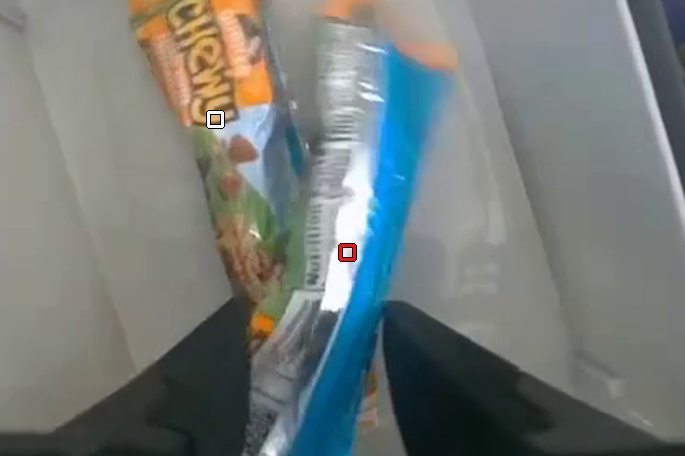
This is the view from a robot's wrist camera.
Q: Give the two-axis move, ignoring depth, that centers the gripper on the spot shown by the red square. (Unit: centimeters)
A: The move is 0.4 cm right and 1.7 cm up.
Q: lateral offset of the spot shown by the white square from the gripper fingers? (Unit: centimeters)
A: Best guess: 2.4 cm left.
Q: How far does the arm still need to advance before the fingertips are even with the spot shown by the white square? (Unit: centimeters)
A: It's 3.5 cm.
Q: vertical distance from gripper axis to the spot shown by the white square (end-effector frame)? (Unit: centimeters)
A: Nudge it 3.6 cm up.
